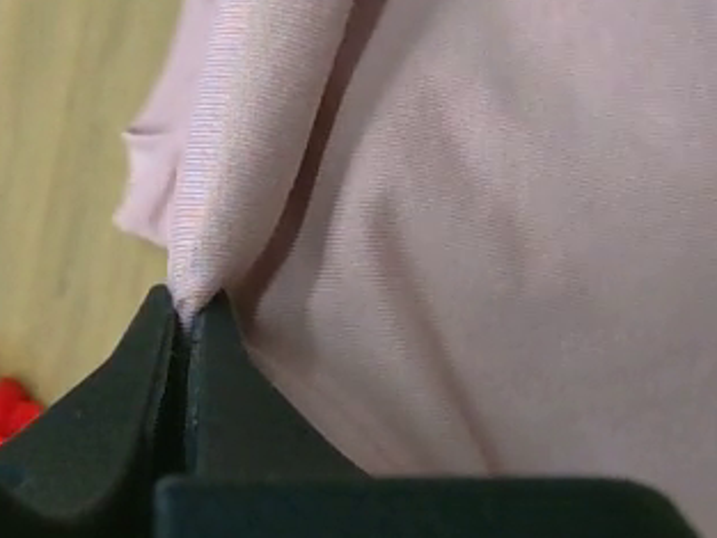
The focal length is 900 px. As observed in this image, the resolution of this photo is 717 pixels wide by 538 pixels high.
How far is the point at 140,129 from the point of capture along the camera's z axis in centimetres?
36.2

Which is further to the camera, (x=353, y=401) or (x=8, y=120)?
(x=8, y=120)

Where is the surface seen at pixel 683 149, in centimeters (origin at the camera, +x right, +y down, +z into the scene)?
(5.1, -1.9, 15.0)

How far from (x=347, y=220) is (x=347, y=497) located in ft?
0.373

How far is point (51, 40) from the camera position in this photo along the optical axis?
1.331 ft

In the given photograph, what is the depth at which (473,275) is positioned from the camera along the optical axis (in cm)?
15.0

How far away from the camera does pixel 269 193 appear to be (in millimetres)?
136

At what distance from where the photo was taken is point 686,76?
0.494ft

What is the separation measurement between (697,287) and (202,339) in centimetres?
8.1

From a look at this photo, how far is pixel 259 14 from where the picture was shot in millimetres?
130

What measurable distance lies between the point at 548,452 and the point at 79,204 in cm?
29.3

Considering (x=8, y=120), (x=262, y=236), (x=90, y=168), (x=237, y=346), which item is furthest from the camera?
(x=8, y=120)

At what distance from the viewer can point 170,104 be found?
0.347 m

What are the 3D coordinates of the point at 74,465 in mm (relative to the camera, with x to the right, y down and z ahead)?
(-24, 17, 76)

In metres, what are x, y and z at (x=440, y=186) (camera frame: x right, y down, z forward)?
(0.013, -0.014, 0.148)

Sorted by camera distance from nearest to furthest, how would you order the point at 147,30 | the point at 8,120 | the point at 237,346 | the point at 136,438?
the point at 136,438 → the point at 237,346 → the point at 147,30 → the point at 8,120

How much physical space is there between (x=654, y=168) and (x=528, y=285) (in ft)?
0.089

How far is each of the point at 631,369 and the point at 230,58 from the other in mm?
81

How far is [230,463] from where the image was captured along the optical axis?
0.078m

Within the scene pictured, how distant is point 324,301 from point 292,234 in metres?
0.012

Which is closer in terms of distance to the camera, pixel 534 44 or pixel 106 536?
pixel 106 536

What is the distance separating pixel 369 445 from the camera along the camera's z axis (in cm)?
14.4

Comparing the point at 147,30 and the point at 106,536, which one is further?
the point at 147,30
